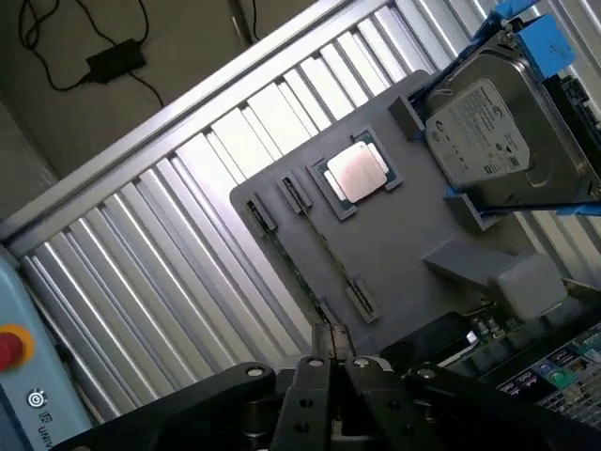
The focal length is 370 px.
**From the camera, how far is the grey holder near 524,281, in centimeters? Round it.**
19 centimeters.

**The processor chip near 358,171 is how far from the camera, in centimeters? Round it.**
31 centimeters.

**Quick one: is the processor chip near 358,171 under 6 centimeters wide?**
Yes.

